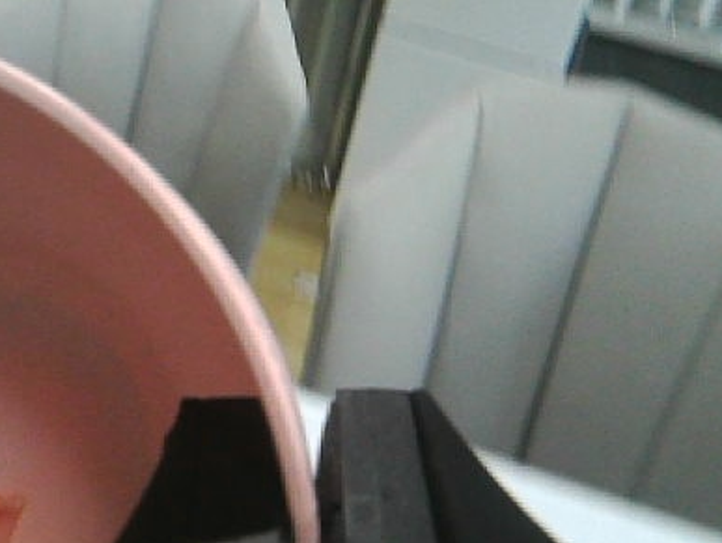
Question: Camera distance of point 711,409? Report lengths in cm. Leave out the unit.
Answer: 87.3

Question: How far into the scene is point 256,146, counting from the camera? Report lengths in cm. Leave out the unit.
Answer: 129.7

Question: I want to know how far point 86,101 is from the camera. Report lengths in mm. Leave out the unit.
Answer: 1334

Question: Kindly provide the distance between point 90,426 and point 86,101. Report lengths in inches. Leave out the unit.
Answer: 49.9

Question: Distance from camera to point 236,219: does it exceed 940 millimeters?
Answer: yes

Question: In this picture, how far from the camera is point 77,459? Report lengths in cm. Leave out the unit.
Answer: 15.5

